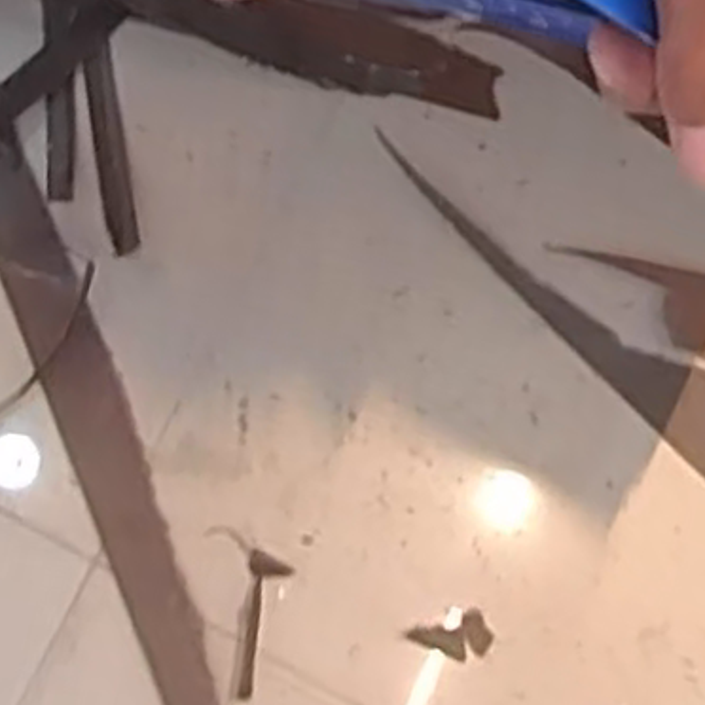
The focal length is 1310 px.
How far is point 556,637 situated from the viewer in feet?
2.32

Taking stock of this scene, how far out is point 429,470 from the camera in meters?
0.72

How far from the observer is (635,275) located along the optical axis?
29.12 inches

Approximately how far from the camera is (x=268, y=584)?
27.43 inches

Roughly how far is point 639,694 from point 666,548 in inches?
2.96

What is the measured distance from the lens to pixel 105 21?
749 millimetres

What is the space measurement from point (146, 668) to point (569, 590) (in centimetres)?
22.4

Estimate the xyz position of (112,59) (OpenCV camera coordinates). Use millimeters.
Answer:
(-140, -171, 746)

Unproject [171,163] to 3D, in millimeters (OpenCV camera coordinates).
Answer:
(-103, -107, 735)

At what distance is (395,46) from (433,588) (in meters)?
0.30

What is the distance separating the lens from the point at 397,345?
0.73 m

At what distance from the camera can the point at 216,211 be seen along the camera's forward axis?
73.3 centimetres

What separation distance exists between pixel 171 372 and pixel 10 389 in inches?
3.48

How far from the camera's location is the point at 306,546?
2.306 ft

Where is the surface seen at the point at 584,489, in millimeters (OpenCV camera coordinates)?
(122, 72, 720)

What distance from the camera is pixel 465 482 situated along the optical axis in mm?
716

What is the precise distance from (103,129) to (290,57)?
0.12 meters

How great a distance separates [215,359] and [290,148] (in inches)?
5.12
